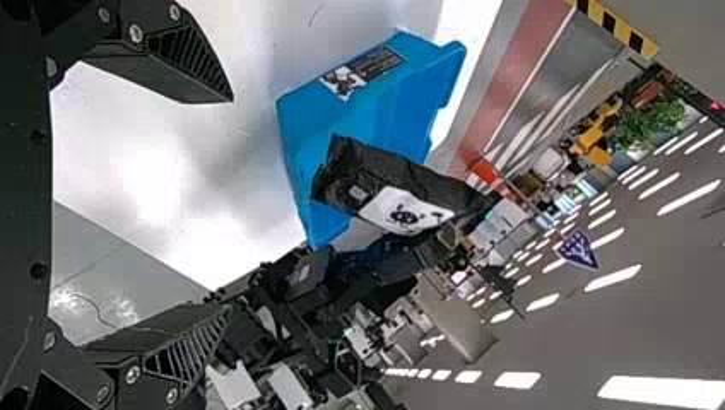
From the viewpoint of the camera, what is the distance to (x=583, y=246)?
431.7 cm

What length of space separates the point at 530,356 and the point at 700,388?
2.884 metres

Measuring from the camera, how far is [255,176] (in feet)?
1.543

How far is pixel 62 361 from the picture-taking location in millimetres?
92

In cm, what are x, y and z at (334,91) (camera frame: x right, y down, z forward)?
(-2.9, -11.4, 37.6)

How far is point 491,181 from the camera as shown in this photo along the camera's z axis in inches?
191.33

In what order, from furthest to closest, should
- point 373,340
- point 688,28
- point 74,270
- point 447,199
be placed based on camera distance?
point 373,340 → point 688,28 → point 74,270 → point 447,199

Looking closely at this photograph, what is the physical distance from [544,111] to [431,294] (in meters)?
4.458

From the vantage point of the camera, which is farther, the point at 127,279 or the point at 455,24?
the point at 127,279

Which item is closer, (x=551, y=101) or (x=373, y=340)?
(x=551, y=101)

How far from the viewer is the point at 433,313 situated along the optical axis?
7.848m

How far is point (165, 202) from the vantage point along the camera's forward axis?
1.290 feet

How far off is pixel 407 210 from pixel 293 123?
14.4 cm

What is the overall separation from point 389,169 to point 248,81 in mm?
166

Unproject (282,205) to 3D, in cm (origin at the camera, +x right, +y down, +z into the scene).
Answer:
(-12.5, 0.4, 58.2)

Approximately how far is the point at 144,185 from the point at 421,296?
811.5 cm

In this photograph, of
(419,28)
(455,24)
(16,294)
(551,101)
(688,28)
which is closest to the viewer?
(16,294)

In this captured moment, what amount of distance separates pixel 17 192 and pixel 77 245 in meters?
1.778

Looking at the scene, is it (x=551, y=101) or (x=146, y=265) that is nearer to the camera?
(x=146, y=265)

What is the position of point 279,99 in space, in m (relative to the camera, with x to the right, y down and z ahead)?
(-0.087, -0.108, 0.385)

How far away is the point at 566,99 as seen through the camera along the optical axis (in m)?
5.746

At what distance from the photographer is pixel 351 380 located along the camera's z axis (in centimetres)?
41.4

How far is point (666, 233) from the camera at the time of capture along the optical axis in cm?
538.2
